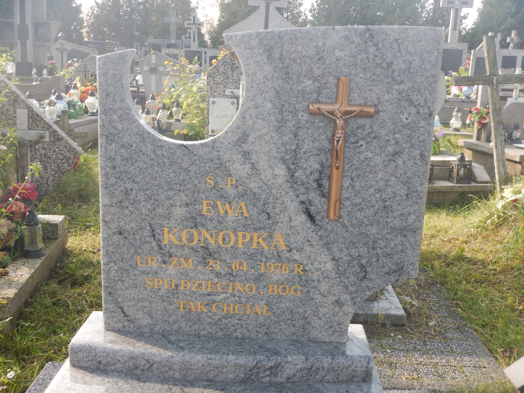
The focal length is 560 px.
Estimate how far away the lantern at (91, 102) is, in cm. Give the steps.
Edges: (91, 89), (91, 116)
Actual size ≈ 29.1 cm
Size in pixels = 116 - 89 = 27 px
Distance = focal length * actual size / size in pixels = 560 * 29.1 / 27 = 603.6 cm
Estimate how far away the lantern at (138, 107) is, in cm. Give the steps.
Edges: (136, 98), (140, 114)
Actual size ≈ 18.7 cm
Size in pixels = sqrt((140 - 136)^2 + (114 - 98)^2) = 16 px
Distance = focal length * actual size / size in pixels = 560 * 18.7 / 16 = 654.5 cm
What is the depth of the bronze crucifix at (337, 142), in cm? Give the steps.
Edges: (367, 104), (328, 219)
Actual size ≈ 33.6 cm
Size in pixels = sqrt((367 - 328)^2 + (219 - 104)^2) = 121 px
Distance = focal length * actual size / size in pixels = 560 * 33.6 / 121 = 155.5 cm
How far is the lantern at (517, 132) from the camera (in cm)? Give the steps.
Edges: (517, 123), (516, 143)
Actual size ≈ 25.0 cm
Size in pixels = sqrt((517 - 516)^2 + (143 - 123)^2) = 20 px
Distance = focal length * actual size / size in pixels = 560 * 25.0 / 20 = 700.0 cm
